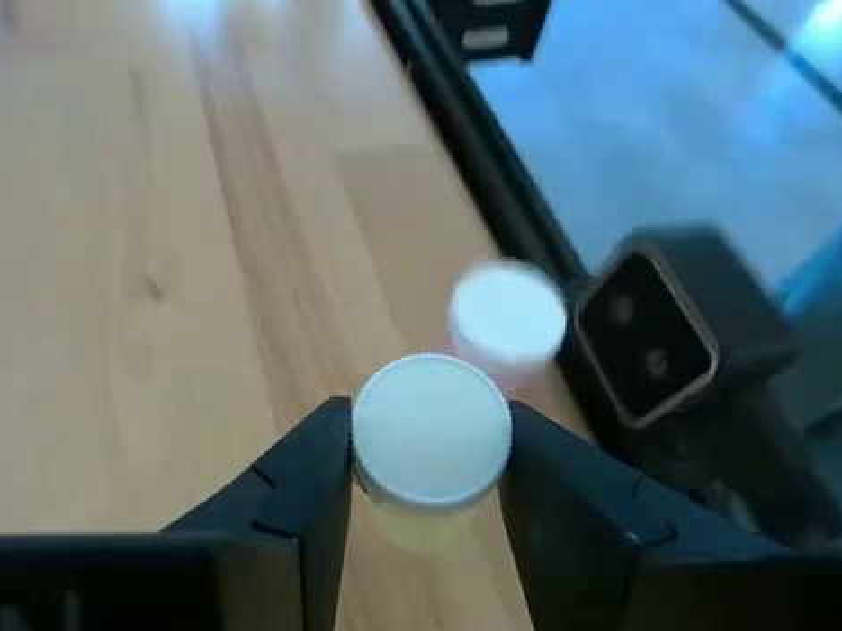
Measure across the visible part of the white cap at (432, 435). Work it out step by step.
Actual size ≈ 2.7 cm
Endpoints: (432, 355), (432, 509)
Size in the image = 509 - 355 = 154 px
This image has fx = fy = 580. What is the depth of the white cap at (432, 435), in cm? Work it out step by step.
Depth = focal length × actual size / size in the image = 580 × 2.7 / 154 = 10.2 cm
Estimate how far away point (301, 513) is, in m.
0.064
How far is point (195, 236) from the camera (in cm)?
21.7
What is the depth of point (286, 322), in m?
0.200
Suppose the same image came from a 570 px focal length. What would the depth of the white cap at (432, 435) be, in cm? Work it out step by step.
Depth = focal length × actual size / size in the image = 570 × 2.7 / 154 = 10.0 cm
